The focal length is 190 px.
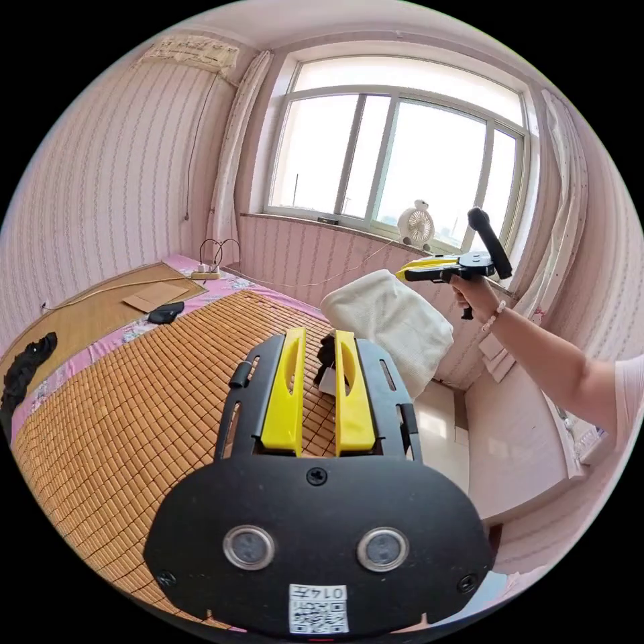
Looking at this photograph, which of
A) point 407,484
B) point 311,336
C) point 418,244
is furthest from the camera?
point 418,244

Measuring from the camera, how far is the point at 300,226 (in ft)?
4.891

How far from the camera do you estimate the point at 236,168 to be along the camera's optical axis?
129.4cm

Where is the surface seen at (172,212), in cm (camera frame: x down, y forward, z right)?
(-108.0, 122.1, -142.5)

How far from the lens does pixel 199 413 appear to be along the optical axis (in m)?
0.424

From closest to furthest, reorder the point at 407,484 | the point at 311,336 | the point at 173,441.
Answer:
the point at 407,484 < the point at 173,441 < the point at 311,336

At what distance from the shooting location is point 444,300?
1.251 meters

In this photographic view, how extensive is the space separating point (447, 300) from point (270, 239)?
1619 millimetres

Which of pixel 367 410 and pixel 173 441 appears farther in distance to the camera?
pixel 173 441

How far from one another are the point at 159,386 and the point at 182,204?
5.904ft

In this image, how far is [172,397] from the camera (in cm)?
43.3

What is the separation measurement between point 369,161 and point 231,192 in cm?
129.9

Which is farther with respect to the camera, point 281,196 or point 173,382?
point 281,196

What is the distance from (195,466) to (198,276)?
121.8cm

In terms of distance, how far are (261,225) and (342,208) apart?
0.778m

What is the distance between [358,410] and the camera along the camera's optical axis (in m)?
0.073

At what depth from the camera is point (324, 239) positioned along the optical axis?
145.9 cm

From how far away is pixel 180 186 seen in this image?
3.709 feet

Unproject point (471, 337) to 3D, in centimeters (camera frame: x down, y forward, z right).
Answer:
(7.5, 124.9, 117.6)

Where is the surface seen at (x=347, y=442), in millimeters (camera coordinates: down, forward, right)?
(42, 62, 9)

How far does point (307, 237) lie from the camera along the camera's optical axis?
151.1 centimetres

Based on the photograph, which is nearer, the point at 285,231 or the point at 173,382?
the point at 173,382

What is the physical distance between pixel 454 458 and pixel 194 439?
4.914 ft
